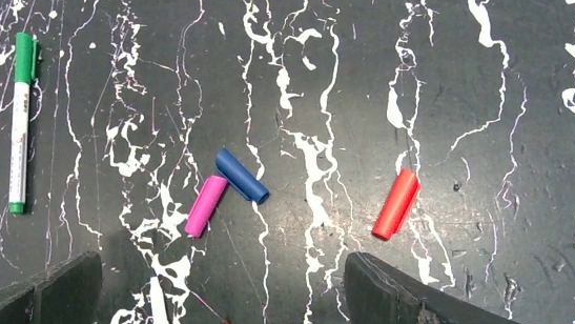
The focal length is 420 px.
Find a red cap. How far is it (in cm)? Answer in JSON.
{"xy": [402, 199], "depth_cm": 24.0}
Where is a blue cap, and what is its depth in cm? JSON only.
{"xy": [228, 166], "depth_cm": 26.6}
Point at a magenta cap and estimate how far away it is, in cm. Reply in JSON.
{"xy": [214, 187], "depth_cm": 26.6}
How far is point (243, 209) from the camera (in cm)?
27.0
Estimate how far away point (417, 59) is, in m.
0.260
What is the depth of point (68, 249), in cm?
29.4
